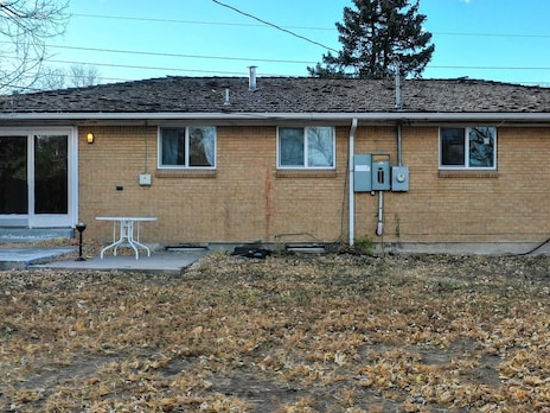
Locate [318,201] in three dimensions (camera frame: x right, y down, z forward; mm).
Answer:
(925, -114, 10561)

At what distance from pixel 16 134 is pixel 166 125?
3207 mm

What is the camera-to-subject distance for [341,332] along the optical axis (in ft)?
15.8

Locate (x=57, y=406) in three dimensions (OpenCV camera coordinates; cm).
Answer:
(-136, 126, 327)

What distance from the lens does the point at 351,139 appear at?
34.3 ft

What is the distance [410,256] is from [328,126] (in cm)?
323

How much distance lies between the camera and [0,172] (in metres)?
11.0

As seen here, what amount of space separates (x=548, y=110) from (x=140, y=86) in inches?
379

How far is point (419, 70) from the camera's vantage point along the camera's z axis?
28239 mm

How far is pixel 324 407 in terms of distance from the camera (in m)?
3.20

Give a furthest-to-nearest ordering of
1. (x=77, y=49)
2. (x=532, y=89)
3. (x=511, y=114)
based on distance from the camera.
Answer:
(x=77, y=49) > (x=532, y=89) > (x=511, y=114)

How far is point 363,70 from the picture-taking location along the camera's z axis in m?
28.1

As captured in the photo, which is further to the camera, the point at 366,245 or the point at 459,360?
the point at 366,245

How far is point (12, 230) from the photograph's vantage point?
10.8m

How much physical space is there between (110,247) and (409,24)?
78.8ft

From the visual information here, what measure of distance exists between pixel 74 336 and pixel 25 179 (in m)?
7.29

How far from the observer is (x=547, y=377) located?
3499mm

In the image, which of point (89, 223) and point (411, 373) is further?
point (89, 223)

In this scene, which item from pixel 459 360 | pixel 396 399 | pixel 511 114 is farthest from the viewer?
pixel 511 114

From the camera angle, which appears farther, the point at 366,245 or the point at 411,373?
the point at 366,245

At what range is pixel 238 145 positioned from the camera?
10.6 meters

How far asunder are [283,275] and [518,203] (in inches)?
223

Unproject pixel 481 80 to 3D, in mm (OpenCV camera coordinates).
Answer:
(5788, -3537, 13550)
